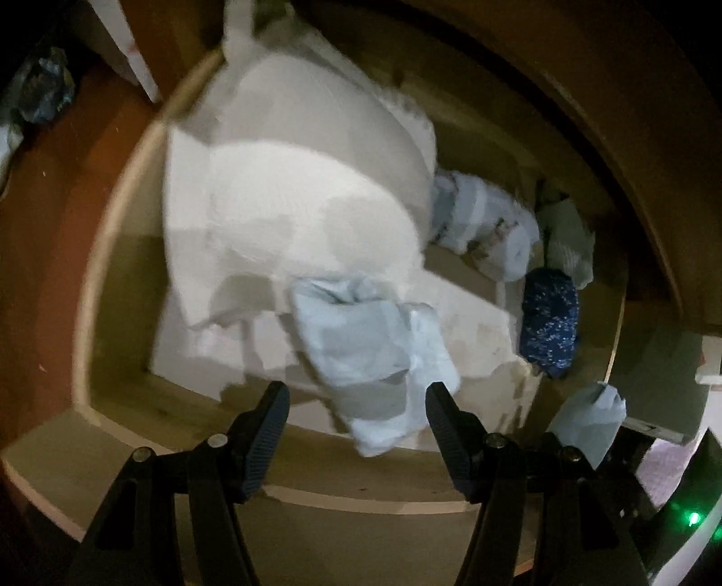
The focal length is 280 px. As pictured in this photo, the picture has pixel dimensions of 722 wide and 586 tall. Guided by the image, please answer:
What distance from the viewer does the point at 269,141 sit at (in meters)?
0.09

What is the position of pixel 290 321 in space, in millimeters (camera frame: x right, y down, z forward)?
(-40, 7, 165)

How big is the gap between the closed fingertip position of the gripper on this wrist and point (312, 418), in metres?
0.06

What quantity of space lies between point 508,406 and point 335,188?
0.23m

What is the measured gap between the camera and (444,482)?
158 millimetres

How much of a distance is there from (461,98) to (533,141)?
7.0cm

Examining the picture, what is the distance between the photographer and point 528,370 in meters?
0.22

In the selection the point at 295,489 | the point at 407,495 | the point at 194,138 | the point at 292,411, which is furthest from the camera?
the point at 292,411

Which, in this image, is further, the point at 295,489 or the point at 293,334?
the point at 293,334

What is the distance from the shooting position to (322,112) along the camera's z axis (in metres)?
0.10

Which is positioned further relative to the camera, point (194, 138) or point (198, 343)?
point (198, 343)

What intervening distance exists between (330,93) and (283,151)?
3.9 cm

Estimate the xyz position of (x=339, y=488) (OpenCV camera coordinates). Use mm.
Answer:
(-9, 95, 126)

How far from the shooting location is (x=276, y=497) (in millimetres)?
108

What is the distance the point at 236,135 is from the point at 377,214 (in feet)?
0.23

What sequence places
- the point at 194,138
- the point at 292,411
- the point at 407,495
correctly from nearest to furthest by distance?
the point at 194,138, the point at 407,495, the point at 292,411

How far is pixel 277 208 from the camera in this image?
10.1 centimetres

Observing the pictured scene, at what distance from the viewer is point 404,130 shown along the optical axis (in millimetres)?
116

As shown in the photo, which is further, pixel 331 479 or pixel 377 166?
pixel 331 479

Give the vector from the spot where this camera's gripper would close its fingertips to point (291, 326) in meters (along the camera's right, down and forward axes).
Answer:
(-0.040, -0.025, 0.035)

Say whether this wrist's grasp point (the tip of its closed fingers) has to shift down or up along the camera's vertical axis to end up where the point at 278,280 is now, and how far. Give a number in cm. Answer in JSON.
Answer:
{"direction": "up", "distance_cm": 4.8}

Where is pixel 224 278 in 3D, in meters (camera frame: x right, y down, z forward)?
(-0.057, -0.014, 0.109)

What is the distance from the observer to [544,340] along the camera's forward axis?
0.602 ft

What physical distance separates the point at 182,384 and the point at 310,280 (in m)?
0.12

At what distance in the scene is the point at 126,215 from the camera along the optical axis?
0.270 ft

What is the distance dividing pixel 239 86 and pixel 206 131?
0.03 m

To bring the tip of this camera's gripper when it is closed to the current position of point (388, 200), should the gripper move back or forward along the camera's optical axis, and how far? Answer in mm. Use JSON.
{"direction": "back", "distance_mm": 21}
